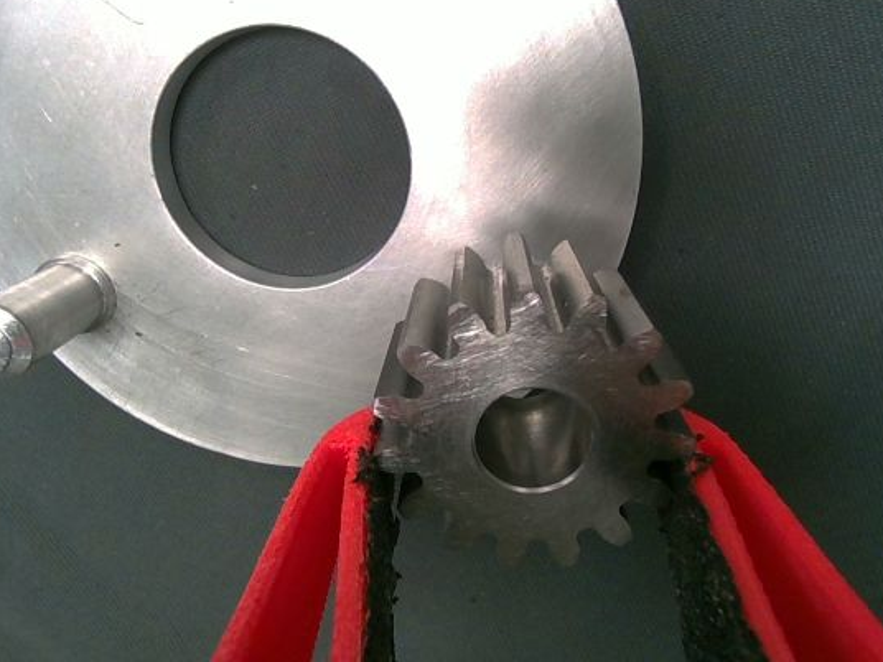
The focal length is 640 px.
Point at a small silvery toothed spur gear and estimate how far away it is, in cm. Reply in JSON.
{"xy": [504, 414], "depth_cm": 8.6}
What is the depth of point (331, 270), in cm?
13.3
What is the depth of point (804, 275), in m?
0.13
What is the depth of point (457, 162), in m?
0.12
